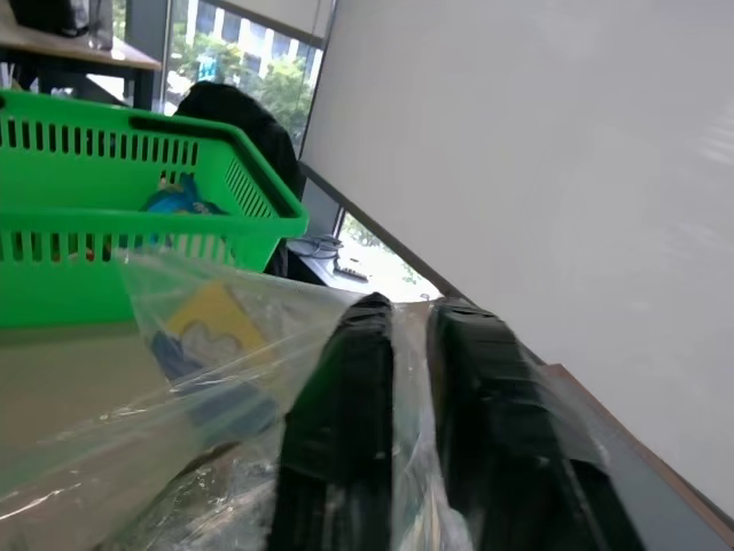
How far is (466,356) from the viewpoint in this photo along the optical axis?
0.231 ft

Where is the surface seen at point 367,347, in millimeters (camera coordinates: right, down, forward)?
(1, 11, 69)

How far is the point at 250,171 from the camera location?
585mm

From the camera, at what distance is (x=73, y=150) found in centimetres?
53.5

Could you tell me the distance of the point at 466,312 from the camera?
3.23 inches

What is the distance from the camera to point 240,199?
23.48 inches

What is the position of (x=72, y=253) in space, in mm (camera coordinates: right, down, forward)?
(-235, -18, 365)

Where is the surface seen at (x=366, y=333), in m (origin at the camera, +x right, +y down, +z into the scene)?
(0.001, 0.009, 0.073)

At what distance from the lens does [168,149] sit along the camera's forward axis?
0.598 meters

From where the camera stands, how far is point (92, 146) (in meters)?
0.545

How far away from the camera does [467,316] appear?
81mm

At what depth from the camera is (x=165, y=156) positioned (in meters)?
0.602
